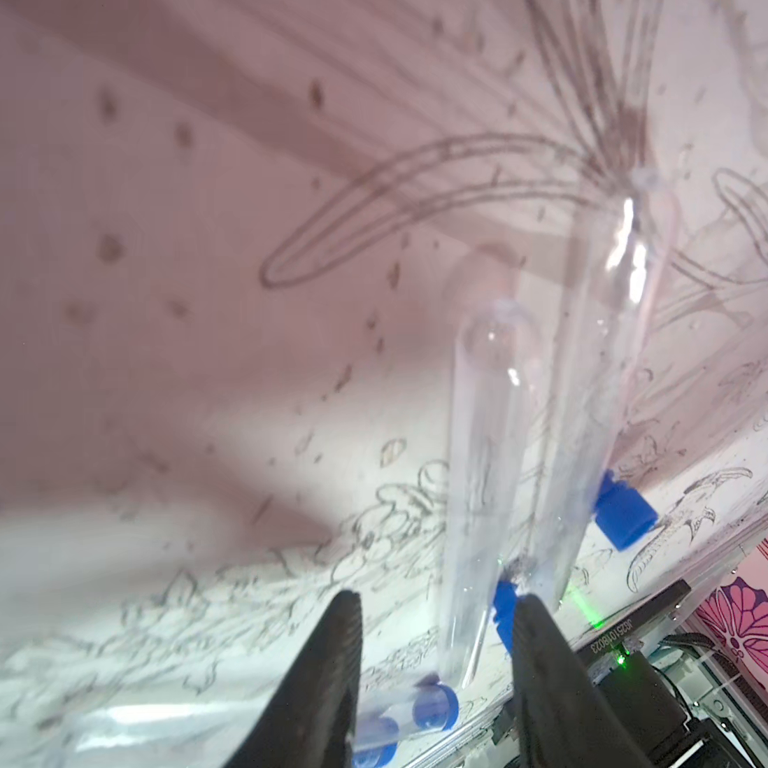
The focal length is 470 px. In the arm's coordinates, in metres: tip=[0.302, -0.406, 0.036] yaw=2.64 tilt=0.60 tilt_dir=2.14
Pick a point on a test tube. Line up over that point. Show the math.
Test tube: at (498, 346)
Where the gripper would land: (398, 538)
Gap right in the image ≈ 0.022 m
Gap up in the image ≈ 0.045 m
Image right, in the arm's axes = (cos(yaw), sin(yaw)) = (cos(2.64), sin(2.64)) = (-0.877, 0.481)
Image up, in the arm's axes = (-sin(yaw), cos(yaw)) = (-0.481, -0.877)
Move = gap right × image right + gap up × image up = 0.022 × (-0.877, 0.481) + 0.045 × (-0.481, -0.877) = (-0.041, -0.029) m
Target = tip + move = (0.302, -0.406) + (-0.041, -0.029) = (0.261, -0.435) m
Distance to move = √((-0.041)² + (-0.029)²) = 0.050 m
Lined up already (within 0.02 m)? 0.050 ≥ 0.02, so no
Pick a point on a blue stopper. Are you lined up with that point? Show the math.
Blue stopper: at (624, 515)
Where the gripper would land: (398, 538)
Gap right in the image ≈ 0.063 m
Gap up in the image ≈ -0.024 m (as if seen from straight overhead; perspective puts the point's pixel above the landing spot)
Image right, in the arm's axes = (cos(yaw), sin(yaw)) = (cos(2.64), sin(2.64)) = (-0.877, 0.481)
Image up, in the arm's axes = (-sin(yaw), cos(yaw)) = (-0.481, -0.877)
Move = gap right × image right + gap up × image up = 0.063 × (-0.877, 0.481) + (-0.024) × (-0.481, -0.877) = (-0.044, 0.051) m
Target = tip + move = (0.302, -0.406) + (-0.044, 0.051) = (0.258, -0.355) m
Distance to move = √((-0.044)² + 0.051²) = 0.067 m
Lined up (within 0.02 m)? 0.067 ≥ 0.02, so no
